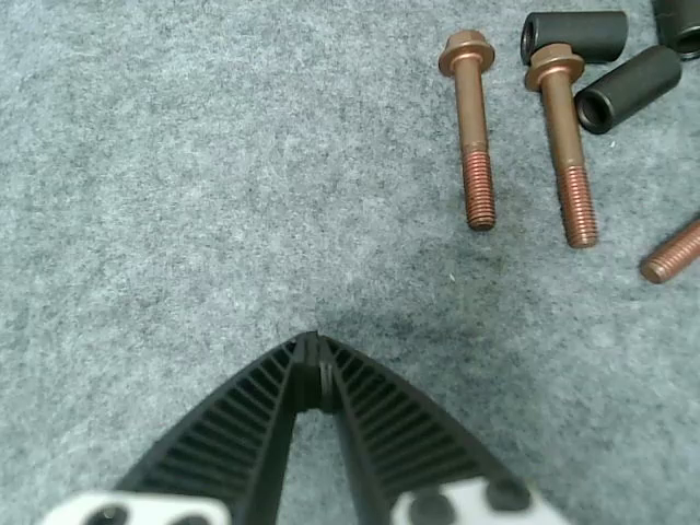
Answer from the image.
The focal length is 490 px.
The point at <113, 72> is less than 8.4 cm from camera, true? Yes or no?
No
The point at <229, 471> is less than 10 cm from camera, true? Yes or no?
Yes
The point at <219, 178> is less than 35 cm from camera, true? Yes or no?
Yes
